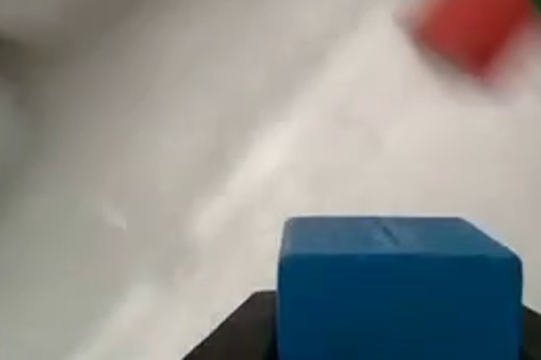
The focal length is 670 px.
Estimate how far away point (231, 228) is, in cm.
22.8
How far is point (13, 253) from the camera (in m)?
0.231
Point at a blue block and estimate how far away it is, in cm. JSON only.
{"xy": [401, 286], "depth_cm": 7.9}
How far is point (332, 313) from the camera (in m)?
0.080
